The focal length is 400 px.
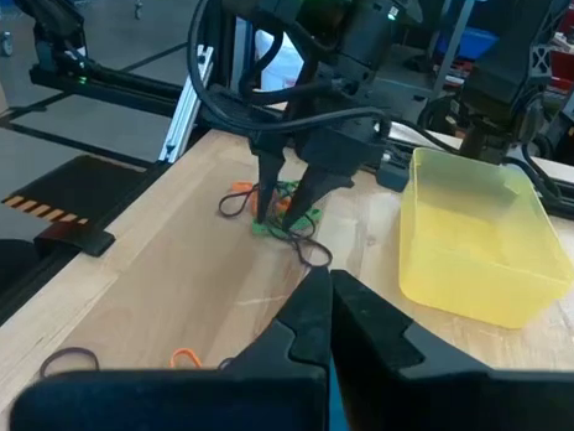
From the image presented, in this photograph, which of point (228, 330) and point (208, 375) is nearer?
point (208, 375)

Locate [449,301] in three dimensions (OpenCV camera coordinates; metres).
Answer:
(0.138, 0.073, 0.336)

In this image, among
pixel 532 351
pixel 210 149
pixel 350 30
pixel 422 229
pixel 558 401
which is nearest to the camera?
pixel 558 401

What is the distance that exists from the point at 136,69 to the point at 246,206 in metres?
2.947

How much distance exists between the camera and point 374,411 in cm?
6.6

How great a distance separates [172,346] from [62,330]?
0.247ft

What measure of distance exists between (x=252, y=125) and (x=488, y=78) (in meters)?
0.315

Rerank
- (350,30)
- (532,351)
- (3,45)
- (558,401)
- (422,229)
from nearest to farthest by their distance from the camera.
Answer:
(558,401)
(350,30)
(532,351)
(422,229)
(3,45)

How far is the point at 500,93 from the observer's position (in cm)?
44.3

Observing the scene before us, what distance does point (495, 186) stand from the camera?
446 mm

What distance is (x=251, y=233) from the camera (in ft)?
1.277

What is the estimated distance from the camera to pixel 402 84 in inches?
114.42

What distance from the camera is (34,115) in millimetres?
2242

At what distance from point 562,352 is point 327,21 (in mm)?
323

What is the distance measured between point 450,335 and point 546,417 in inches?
12.50

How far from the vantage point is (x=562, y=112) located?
2199 millimetres

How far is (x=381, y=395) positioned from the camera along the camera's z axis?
6.3 centimetres

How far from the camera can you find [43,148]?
199.8cm

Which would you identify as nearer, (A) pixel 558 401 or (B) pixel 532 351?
(A) pixel 558 401

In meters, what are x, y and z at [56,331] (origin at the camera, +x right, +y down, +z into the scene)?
(-0.157, 0.079, 0.274)

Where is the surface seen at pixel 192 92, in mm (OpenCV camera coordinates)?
(-113, -148, 483)

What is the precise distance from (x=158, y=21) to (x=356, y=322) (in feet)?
14.232

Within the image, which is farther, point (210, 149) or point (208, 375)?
point (210, 149)
